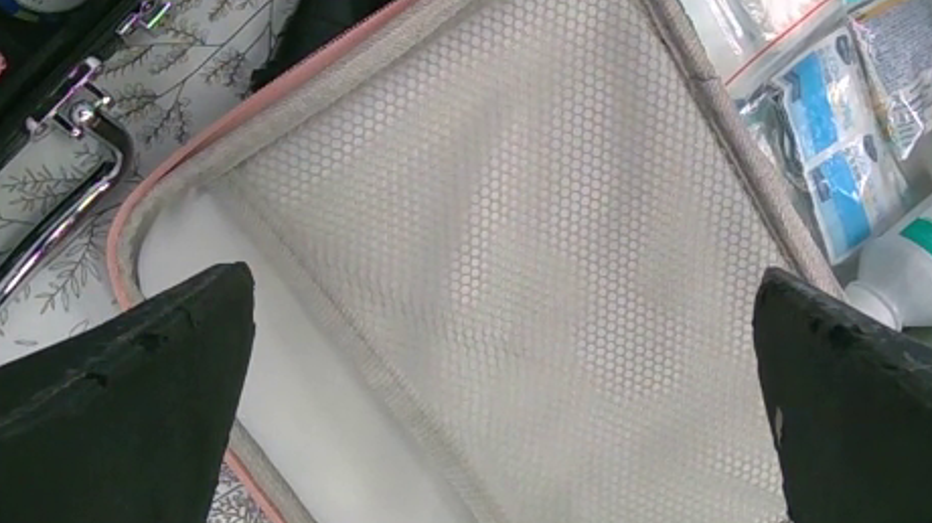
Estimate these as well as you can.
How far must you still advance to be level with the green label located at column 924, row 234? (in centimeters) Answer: 14.6
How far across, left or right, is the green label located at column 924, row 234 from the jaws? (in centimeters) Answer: 18.7 to the right
